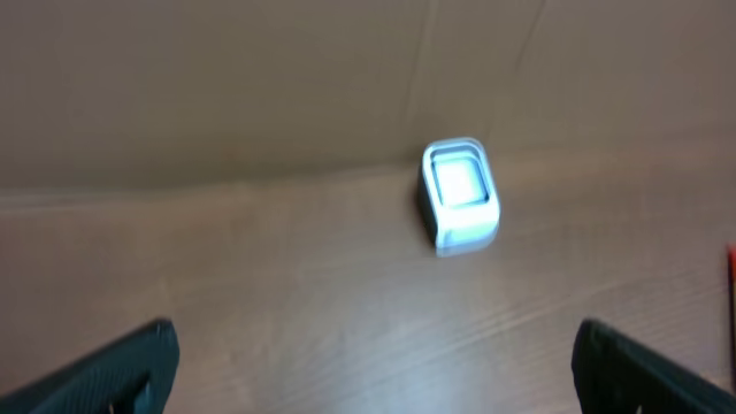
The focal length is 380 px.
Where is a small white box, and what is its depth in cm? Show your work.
Pixel: (458, 199)
Edge pixels: (442, 141), (471, 250)
Apparent span = √((471 − 442)² + (250 − 141)²) = 113 px
Real span ≈ 15.9 cm
Depth = focal length × real span / apparent span = 380 × 15.9 / 113 = 53.5 cm
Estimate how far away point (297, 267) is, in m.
0.497
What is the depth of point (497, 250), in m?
0.532
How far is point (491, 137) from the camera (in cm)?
61.0
